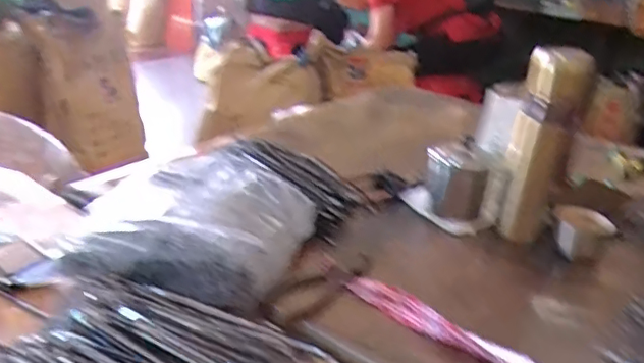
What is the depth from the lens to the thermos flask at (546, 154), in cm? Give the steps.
Edges: (568, 46), (517, 242)
Actual span across the line of sight ≈ 25.4 cm
Span in the image = √((568 − 517)² + (242 − 46)²) = 203 px
Focal length ≈ 570 px
Depth = focal length × actual span / span in the image = 570 × 25.4 / 203 = 71.3 cm
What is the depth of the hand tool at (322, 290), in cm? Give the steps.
Edges: (271, 323), (360, 253)
Actual span across the line of sight ≈ 11.6 cm
Span in the image = √((360 − 271)² + (323 − 253)²) = 113 px
Depth = focal length × actual span / span in the image = 570 × 11.6 / 113 = 58.5 cm
